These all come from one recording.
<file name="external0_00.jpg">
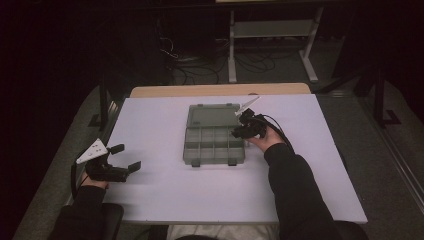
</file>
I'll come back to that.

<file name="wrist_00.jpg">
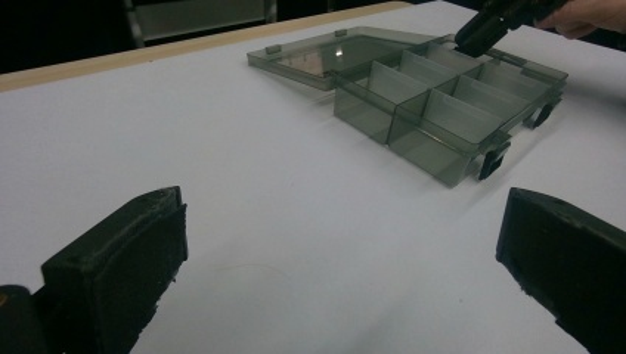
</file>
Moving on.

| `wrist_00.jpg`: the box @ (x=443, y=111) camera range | 0.266 m. |
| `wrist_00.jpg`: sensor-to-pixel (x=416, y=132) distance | 0.243 m. |
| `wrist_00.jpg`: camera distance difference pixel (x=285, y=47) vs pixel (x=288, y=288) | 0.227 m. |
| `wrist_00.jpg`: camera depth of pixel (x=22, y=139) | 0.251 m. |
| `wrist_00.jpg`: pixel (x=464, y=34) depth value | 0.345 m. |
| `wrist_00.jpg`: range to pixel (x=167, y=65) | 0.358 m. |
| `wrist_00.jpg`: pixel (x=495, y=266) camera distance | 0.194 m. |
